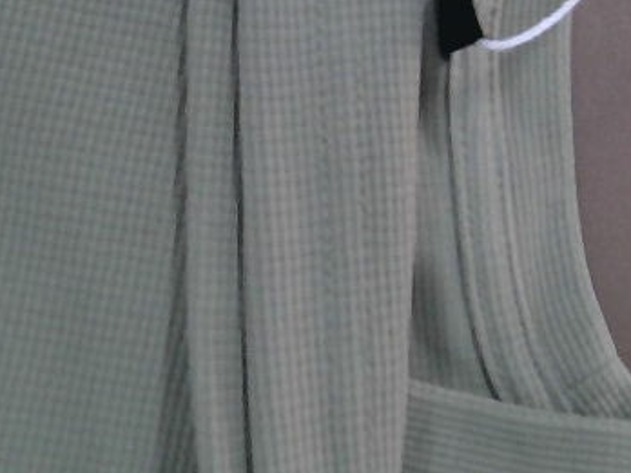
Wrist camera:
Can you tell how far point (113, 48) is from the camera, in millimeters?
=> 151 millimeters
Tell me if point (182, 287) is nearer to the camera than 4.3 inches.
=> No
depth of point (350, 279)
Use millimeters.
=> 155 millimeters
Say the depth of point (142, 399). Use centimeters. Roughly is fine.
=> 15 centimeters
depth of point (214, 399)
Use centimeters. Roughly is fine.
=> 15 centimeters
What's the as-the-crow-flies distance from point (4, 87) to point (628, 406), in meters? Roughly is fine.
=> 0.13 meters
